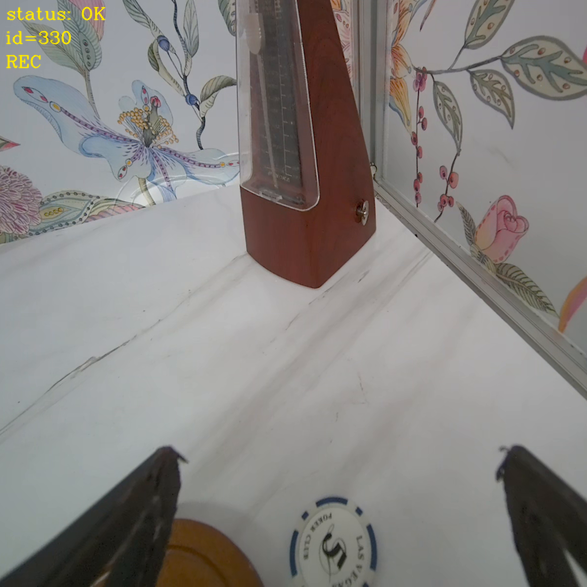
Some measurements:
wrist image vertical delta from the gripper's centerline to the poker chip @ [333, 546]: down 8.5 centimeters
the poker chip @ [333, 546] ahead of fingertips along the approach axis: 2.1 centimeters
